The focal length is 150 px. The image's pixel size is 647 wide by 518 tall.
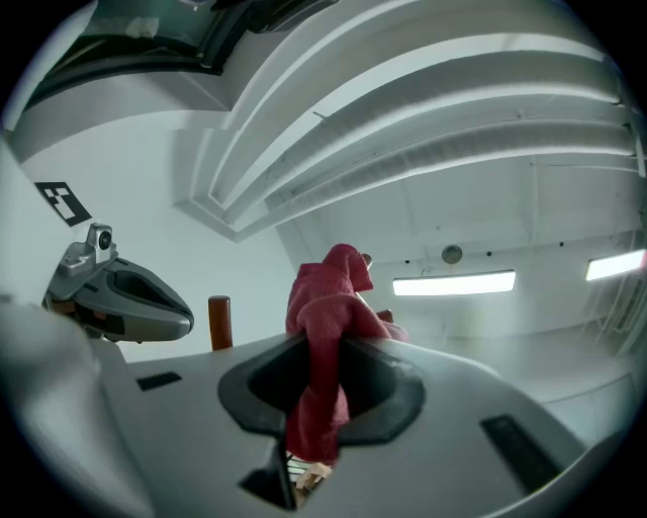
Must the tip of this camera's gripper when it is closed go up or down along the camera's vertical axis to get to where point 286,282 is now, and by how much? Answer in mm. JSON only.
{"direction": "down", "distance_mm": 257}

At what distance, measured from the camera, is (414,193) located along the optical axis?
1339 mm

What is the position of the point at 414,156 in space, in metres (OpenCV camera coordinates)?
(0.272, -0.291, 0.361)

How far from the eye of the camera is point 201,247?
1.044 m

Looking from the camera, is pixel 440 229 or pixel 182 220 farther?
pixel 440 229

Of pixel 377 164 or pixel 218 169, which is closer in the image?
pixel 377 164

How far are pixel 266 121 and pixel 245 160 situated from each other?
29.4 centimetres

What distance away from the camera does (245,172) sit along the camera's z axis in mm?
845

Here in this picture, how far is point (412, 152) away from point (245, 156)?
89.1 centimetres

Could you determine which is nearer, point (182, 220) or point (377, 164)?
point (377, 164)

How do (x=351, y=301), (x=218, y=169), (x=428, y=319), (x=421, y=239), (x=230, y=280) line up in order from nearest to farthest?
(x=351, y=301) < (x=218, y=169) < (x=230, y=280) < (x=421, y=239) < (x=428, y=319)

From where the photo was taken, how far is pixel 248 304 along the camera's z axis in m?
1.295

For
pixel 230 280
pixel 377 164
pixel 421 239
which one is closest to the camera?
pixel 377 164

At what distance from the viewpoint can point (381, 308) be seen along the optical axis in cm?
229.4

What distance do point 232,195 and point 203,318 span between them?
1.002 metres

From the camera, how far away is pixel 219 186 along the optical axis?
3.531 ft

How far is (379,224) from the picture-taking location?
170.8 centimetres

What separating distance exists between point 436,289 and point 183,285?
209.9 cm

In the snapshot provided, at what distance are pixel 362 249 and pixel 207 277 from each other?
5.763 ft

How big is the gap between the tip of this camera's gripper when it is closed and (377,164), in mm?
521

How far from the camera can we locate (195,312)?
36.89 inches

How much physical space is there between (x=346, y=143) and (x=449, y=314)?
2310 millimetres

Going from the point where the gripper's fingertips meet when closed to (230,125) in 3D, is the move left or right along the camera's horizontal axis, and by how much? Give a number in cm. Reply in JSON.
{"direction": "left", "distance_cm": 39.0}

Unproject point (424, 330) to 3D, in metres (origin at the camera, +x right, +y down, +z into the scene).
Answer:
(1.559, 1.150, 1.944)

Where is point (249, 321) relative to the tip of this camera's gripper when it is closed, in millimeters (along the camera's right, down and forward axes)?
(-671, 559, 1166)

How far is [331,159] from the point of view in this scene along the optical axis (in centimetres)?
144.4

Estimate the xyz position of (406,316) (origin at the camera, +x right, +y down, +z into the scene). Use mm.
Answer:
(1277, 919, 2040)
